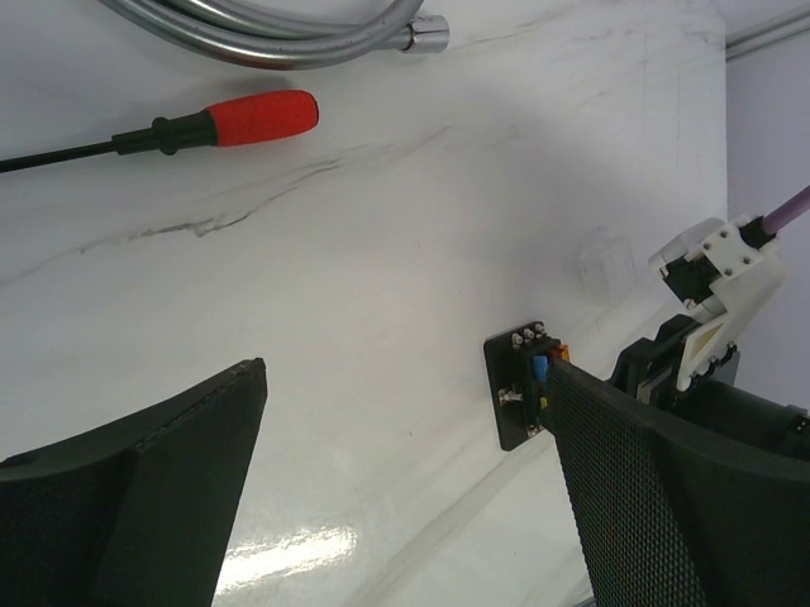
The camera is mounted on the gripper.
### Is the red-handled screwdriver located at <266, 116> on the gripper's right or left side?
left

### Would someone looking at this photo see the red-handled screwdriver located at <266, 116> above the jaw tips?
yes

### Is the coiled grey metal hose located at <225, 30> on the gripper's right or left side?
left

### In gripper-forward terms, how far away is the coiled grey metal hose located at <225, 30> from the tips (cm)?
~16.5 centimeters

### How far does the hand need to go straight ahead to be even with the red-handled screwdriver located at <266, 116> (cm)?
~14.2 centimeters

